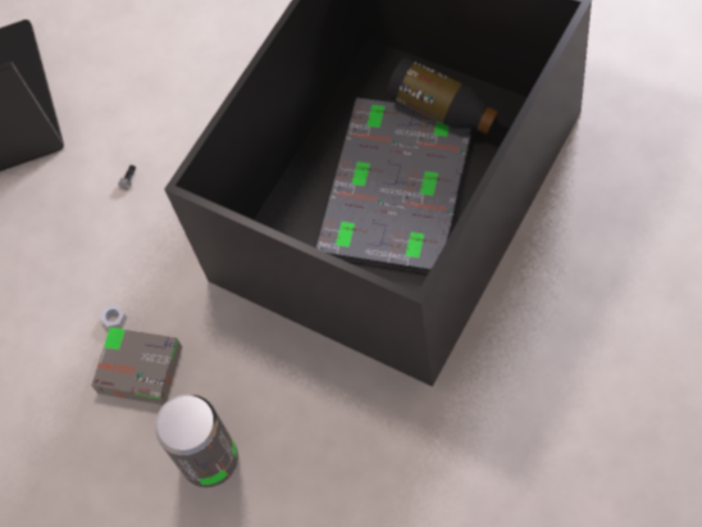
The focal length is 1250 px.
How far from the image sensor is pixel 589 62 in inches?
61.65

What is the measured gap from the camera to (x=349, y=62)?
1586mm

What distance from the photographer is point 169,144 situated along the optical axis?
62.17 inches

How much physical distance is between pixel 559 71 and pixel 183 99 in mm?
518

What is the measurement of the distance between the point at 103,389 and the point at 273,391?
0.636 ft

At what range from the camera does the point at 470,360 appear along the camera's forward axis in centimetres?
140.3

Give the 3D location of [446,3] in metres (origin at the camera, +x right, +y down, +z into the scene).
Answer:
(0.112, -0.305, 1.464)

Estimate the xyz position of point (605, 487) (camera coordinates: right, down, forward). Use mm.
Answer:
(268, 236, 1323)

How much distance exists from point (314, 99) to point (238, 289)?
0.857 feet

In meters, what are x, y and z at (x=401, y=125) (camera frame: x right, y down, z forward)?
(0.062, -0.170, 1.533)

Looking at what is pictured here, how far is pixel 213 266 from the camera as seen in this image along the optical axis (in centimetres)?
142.3

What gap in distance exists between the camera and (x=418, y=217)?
4.830ft

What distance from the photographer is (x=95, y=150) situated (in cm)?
158.7

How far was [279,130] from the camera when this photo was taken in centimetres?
147.5

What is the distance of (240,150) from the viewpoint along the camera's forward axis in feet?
4.589
